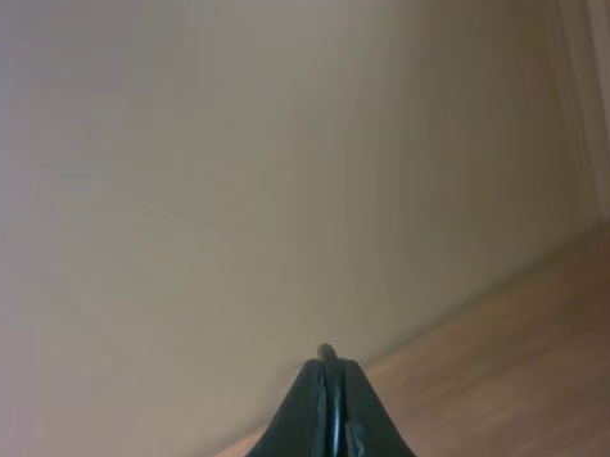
Estimate the camera's range to the spot at [68, 321]. Answer in a sentence. -> The estimated depth of the spot at [68, 321] from the camera is 56.9 cm.
Where along the depth axis is the spot at [171, 28], counting from the camera? Answer in a sentence. -> The camera depth at the spot at [171, 28] is 45.0 cm.
What's the depth to the spot at [174, 59]? Answer in a sentence. -> The depth of the spot at [174, 59] is 46.3 cm.
In this picture, how far from the camera is the spot at [319, 304]? Answer in a sentence. -> The camera sees the spot at [319, 304] at a depth of 62.5 cm.
What's the camera's distance to the spot at [284, 299]? Answer in a sentence. -> The depth of the spot at [284, 299] is 61.2 cm.
Tell me the distance from the viewpoint to the spot at [292, 120]. Answer in a sentence. -> The spot at [292, 120] has a depth from the camera of 50.9 cm.
